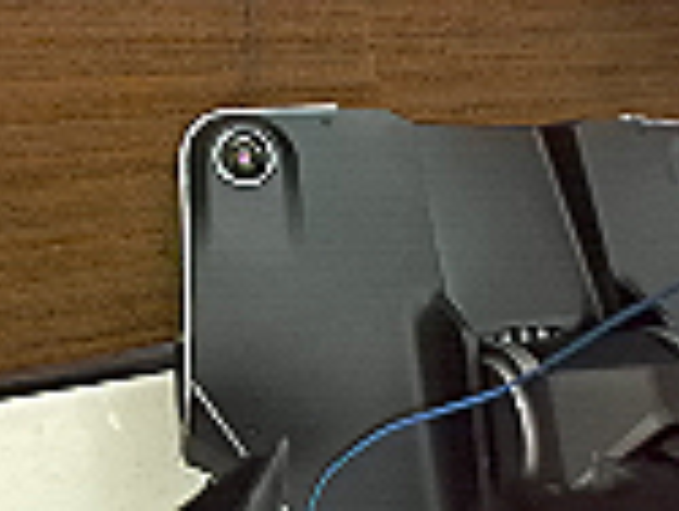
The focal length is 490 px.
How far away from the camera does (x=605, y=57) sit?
0.874m

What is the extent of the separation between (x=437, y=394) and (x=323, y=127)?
0.877ft

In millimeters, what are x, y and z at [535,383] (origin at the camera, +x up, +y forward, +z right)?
(-90, 343, 138)

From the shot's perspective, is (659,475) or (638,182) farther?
(638,182)

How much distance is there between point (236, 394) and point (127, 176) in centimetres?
43.2

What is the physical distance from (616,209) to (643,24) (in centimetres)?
60.1

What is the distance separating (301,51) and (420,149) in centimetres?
35.1

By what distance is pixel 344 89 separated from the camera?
0.759 meters

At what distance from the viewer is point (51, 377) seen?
638 mm

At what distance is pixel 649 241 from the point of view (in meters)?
0.522

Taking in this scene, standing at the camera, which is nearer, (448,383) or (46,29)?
(448,383)

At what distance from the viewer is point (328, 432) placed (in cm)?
39.7

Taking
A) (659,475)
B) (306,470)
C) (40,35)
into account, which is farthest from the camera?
(40,35)

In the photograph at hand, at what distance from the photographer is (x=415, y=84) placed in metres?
0.803

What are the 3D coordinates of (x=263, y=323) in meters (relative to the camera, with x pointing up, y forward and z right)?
(-0.057, 0.417, -0.064)

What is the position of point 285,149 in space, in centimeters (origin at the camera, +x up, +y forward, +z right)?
(9.9, 46.0, -5.0)

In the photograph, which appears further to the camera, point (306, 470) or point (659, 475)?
point (306, 470)

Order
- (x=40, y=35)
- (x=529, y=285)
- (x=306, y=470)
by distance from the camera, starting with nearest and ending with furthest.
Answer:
1. (x=306, y=470)
2. (x=529, y=285)
3. (x=40, y=35)

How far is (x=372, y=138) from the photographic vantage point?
482 mm

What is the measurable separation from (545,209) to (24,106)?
0.650 metres

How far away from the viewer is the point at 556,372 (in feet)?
1.110

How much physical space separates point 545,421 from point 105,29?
68.0 centimetres

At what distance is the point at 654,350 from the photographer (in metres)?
0.384
